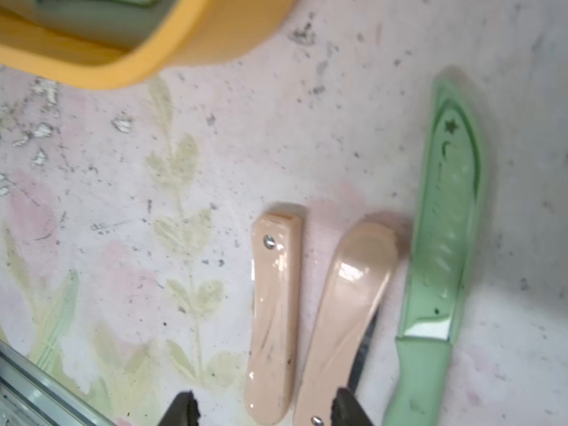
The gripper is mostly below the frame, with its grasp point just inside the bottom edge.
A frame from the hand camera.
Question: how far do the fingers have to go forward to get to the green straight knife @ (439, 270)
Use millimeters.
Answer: 40

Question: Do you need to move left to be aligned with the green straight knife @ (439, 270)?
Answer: No

